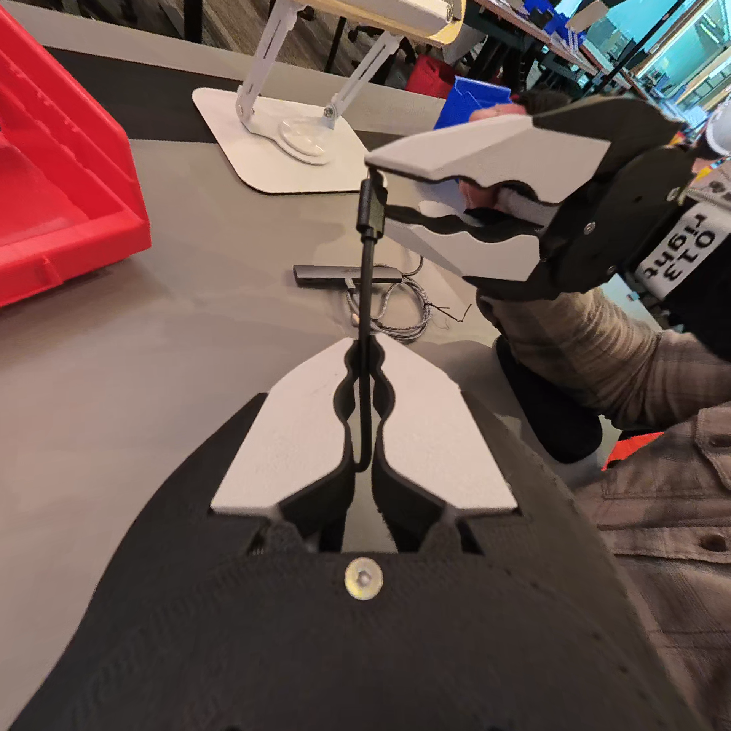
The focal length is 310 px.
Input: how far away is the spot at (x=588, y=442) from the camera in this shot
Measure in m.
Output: Around 0.391 m
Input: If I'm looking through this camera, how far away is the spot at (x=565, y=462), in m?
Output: Around 0.375 m
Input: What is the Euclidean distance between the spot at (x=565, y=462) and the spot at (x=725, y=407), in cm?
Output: Around 15.0 cm
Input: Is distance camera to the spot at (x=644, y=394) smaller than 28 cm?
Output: No
